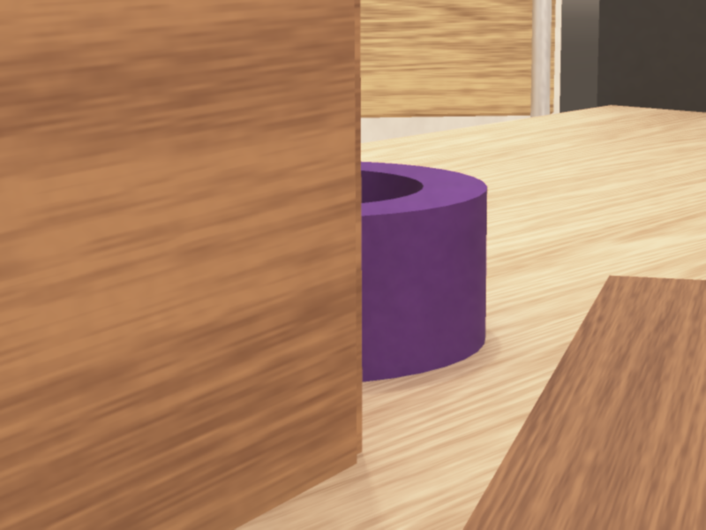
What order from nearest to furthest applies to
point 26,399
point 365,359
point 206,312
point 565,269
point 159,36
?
point 26,399
point 159,36
point 206,312
point 365,359
point 565,269

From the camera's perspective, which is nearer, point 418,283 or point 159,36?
point 159,36

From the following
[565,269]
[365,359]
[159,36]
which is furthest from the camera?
[565,269]

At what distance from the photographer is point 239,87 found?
1.131 feet

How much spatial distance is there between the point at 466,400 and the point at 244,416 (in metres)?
0.11

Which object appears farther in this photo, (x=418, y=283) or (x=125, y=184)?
(x=418, y=283)

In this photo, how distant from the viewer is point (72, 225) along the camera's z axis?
0.30 metres

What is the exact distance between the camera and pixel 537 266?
633 mm

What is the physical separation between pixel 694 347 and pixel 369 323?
108 millimetres

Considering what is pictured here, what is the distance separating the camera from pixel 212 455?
0.35 metres

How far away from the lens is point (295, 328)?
373 millimetres

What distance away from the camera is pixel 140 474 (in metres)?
0.33

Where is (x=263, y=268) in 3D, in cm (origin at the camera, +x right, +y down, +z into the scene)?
(-1.9, 0.1, 35.9)

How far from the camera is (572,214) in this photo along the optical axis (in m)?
0.75

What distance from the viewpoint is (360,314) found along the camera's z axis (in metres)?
0.40

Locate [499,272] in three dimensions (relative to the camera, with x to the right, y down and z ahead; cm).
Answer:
(5.5, 0.3, 62.2)

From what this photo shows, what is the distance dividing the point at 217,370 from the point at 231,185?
0.127 ft

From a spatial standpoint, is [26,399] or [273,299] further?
[273,299]

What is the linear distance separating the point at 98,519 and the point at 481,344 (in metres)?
0.21

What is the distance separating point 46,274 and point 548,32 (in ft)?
7.05

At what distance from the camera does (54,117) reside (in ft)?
0.97

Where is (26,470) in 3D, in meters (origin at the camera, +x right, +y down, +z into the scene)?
(-0.059, 0.037, 0.299)

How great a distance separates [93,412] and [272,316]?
6.1cm
